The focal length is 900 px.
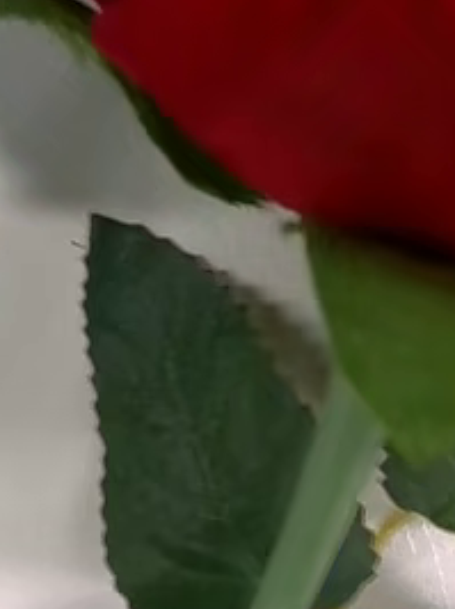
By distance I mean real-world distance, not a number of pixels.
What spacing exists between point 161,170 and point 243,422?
30 mm

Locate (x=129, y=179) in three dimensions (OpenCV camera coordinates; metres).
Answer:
(-0.011, -0.014, 0.102)

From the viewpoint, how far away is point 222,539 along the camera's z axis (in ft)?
0.342

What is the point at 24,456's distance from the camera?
11.8cm

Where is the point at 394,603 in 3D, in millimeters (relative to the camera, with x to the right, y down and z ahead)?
(22, 39, 121)

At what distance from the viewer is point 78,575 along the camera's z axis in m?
0.125

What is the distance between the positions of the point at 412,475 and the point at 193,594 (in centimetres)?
2.9

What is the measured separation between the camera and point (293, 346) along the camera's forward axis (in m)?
0.103

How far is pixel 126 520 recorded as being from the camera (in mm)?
109

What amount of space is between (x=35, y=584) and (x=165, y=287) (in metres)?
0.051

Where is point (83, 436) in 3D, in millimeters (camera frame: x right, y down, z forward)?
(-19, 17, 116)

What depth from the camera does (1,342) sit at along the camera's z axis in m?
0.111

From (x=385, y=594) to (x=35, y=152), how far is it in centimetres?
7.2

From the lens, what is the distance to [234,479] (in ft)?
0.336

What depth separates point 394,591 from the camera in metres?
0.121

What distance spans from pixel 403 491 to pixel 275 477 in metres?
0.018

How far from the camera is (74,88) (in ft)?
0.322
